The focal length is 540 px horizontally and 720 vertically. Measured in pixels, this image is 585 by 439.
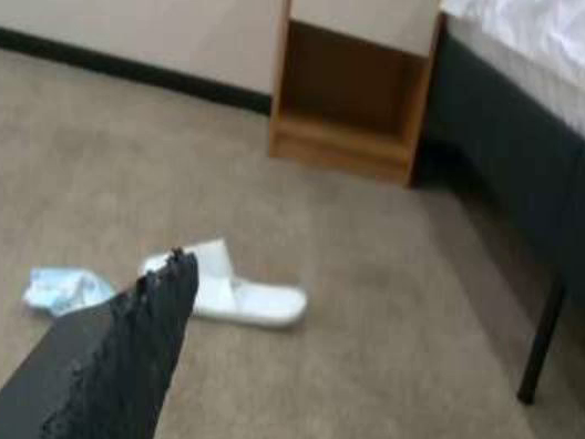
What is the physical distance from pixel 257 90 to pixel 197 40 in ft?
0.669

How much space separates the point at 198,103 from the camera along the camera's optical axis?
173.2cm

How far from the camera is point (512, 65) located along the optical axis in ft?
3.337

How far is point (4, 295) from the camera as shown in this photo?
84.3 centimetres

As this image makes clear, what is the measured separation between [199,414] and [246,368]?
10.3 centimetres

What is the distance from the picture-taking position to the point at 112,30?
1.716 meters

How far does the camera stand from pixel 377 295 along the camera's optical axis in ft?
3.374

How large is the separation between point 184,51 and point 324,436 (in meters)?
1.233

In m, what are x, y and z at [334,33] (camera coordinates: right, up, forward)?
(0.130, 0.415, 1.655)

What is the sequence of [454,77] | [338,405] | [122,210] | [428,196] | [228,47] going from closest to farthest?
[338,405], [122,210], [454,77], [428,196], [228,47]

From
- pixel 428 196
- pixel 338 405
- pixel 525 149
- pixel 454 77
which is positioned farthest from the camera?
pixel 428 196

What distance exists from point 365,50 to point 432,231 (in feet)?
1.842

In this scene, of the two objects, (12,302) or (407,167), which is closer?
(12,302)

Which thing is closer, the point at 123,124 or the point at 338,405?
the point at 338,405

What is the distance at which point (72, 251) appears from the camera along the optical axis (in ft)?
3.185

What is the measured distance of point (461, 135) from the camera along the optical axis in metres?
1.245

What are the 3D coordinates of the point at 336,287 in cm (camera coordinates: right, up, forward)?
(8.5, -9.8, 102.5)

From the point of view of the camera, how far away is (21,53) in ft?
5.695

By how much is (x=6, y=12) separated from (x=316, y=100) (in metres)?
0.889

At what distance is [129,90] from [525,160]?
1.179 metres

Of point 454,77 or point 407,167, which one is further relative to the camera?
point 407,167

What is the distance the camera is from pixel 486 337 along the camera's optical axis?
0.980m

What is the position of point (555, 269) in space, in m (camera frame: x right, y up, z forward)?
(0.412, -0.058, 0.798)
